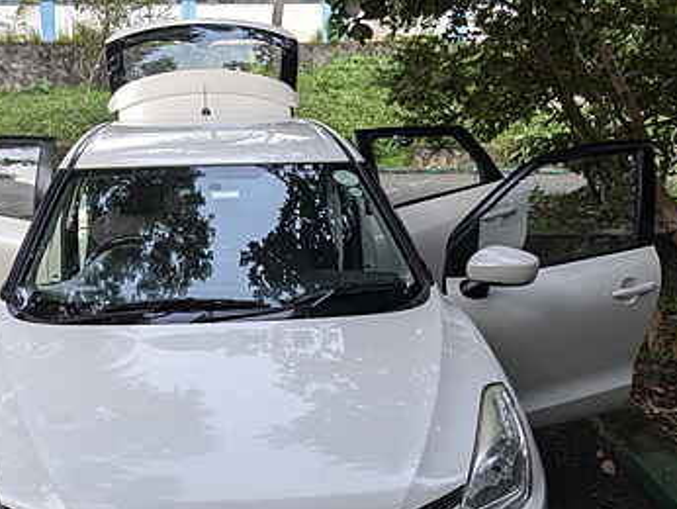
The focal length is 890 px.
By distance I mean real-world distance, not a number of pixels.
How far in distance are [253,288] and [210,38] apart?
10.9ft

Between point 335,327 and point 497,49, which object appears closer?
point 335,327

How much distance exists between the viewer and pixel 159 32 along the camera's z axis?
18.9 ft

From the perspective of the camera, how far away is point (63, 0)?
73.2ft

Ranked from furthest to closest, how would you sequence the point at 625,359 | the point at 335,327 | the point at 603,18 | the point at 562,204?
1. the point at 603,18
2. the point at 562,204
3. the point at 625,359
4. the point at 335,327

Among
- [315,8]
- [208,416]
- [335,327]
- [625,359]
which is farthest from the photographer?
[315,8]

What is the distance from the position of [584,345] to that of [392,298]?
3.35 feet

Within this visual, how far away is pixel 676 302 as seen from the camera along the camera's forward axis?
6588 millimetres

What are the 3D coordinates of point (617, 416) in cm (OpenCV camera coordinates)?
(135, 80, 451)

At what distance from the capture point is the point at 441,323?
282cm

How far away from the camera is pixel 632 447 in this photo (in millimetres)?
4199

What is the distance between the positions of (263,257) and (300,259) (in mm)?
129

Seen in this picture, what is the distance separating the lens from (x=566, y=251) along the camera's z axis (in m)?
3.80

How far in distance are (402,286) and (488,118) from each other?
167 inches

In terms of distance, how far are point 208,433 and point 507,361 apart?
1.60 m

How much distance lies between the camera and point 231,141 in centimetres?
352

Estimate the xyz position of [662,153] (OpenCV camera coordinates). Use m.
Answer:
(2.15, -0.66, 6.38)

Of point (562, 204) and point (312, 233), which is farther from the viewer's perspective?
point (562, 204)

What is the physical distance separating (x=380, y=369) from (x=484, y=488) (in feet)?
1.44

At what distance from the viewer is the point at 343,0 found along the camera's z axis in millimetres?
4553

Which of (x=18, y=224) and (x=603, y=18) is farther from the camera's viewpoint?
(x=603, y=18)

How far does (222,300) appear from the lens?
281cm

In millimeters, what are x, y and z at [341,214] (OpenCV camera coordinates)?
(6, -145, 3342)
